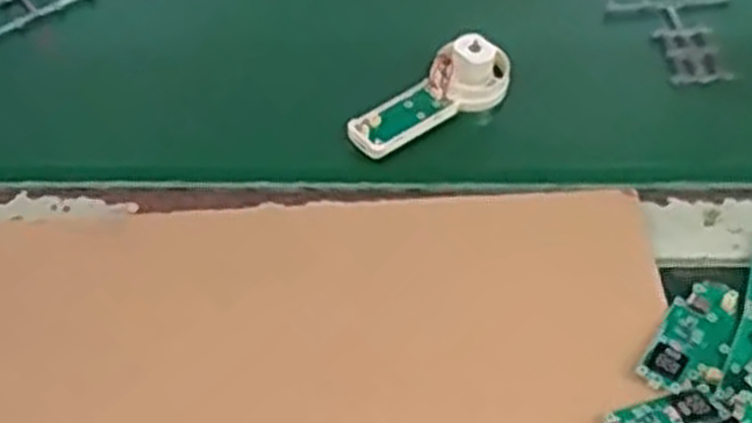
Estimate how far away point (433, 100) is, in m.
0.463
